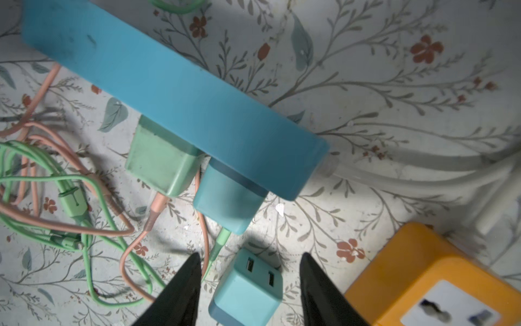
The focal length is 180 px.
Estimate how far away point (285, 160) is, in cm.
8.0
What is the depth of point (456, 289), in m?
0.10
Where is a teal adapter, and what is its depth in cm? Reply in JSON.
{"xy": [228, 199], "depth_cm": 11.5}
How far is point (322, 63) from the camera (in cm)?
11.4
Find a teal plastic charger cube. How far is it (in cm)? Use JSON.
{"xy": [163, 161], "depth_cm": 11.4}
